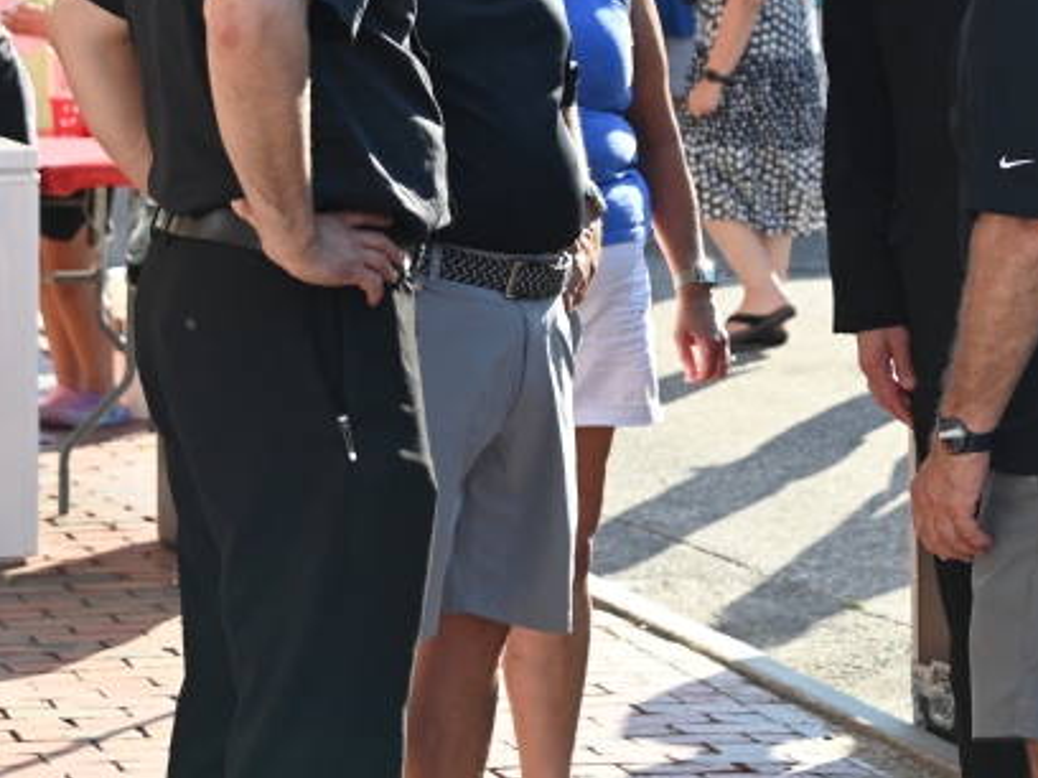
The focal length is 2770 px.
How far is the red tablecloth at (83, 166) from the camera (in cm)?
768.8
